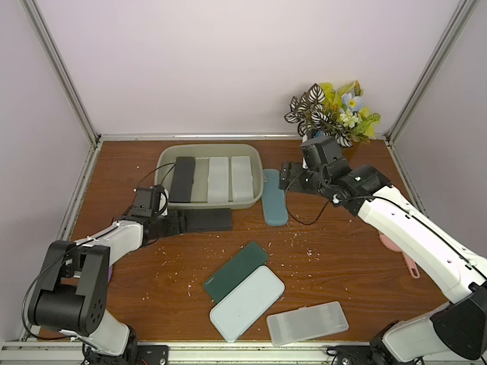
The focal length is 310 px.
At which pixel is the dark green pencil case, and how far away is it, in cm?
(245, 263), 89.8 cm
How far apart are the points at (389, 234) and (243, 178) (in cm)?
61.1
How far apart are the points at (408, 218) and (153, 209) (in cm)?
53.9
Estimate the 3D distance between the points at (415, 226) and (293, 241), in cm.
50.3
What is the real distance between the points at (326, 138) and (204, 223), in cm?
52.1
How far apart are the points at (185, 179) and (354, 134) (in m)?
0.565
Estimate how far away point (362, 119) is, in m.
0.948
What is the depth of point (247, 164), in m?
1.117
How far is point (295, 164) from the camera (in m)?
0.697
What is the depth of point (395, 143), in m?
1.257
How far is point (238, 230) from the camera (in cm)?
98.2
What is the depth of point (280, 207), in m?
1.017
